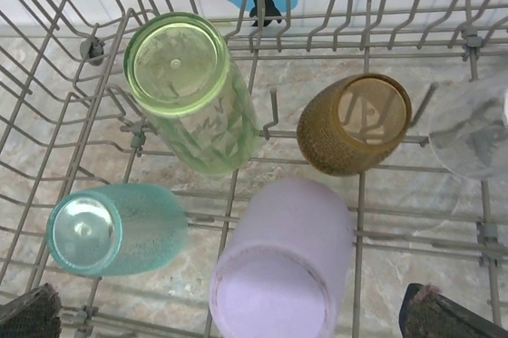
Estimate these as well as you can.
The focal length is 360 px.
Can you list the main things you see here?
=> Several cups, a wire rack, dark gripper tips
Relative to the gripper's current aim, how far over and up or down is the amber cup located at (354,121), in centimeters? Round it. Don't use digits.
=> right eight centimetres, up one centimetre
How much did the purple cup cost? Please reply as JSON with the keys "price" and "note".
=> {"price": null, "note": "The photo doesn't show what the cup cost."}
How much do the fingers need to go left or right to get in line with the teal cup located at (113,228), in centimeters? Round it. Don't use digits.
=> left seven centimetres
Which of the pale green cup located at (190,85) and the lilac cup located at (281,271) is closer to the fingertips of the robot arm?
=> the lilac cup
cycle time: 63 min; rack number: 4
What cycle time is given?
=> The cycle time given is 63 minutes.
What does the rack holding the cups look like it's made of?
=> Metal wire, possibly coated
